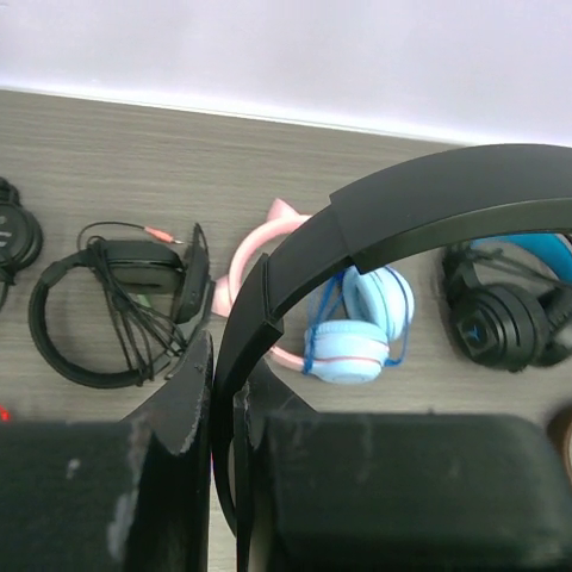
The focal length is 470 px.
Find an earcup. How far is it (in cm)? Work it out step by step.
Pixel: (349, 348)
Opposite edges: (315, 348), (387, 357)
Size in pixels = √((387 − 315)² + (357 − 348)²) = 73 px
Actual size ≈ 7.5 cm
Distance from the camera = focal length × actual size ÷ size in pixels = 470 × 7.5 ÷ 73 = 48.3 cm
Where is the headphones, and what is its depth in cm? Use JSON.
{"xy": [505, 328], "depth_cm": 48.6}
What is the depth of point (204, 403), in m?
0.09
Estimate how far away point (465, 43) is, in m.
0.52
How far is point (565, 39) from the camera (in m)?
0.52
